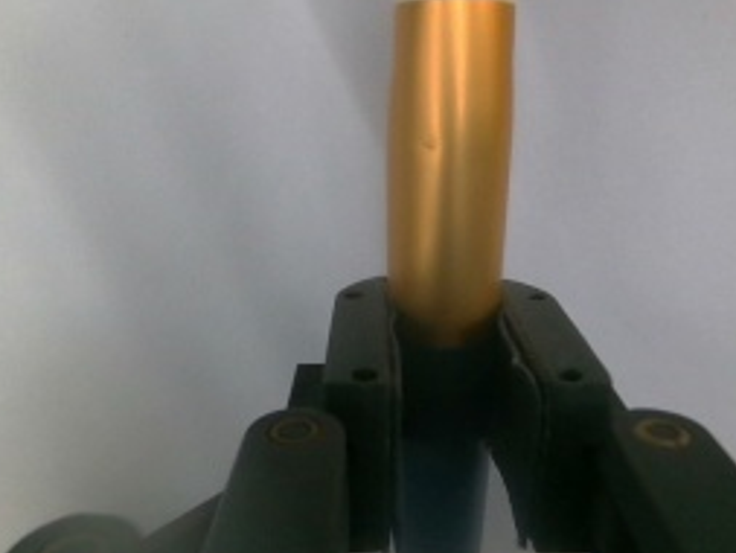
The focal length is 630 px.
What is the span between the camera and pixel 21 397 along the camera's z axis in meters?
0.135

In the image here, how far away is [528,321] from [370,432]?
0.027m

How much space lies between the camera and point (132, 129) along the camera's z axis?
13.0 centimetres

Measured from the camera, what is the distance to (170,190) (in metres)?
0.130

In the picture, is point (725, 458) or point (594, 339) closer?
point (725, 458)

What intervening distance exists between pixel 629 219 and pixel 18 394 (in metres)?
0.133

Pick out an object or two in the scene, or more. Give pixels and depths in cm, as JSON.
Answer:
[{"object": "gold-and-black makeup brush", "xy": [452, 176], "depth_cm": 6.7}]

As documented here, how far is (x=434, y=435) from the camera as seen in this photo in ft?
0.277

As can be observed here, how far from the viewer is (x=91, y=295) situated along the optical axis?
13.3cm

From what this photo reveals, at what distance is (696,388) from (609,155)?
0.051 metres

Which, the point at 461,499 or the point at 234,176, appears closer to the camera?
the point at 461,499

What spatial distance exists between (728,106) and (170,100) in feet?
0.365

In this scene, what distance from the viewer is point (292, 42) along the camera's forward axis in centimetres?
12.7

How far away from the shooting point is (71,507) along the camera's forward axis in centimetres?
13.7

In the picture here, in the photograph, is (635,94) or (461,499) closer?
(461,499)

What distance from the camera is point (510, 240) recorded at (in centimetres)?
12.8

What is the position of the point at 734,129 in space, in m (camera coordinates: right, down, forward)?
(0.073, -0.029, 0.124)

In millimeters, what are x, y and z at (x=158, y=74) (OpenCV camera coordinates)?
(-42, -41, 129)
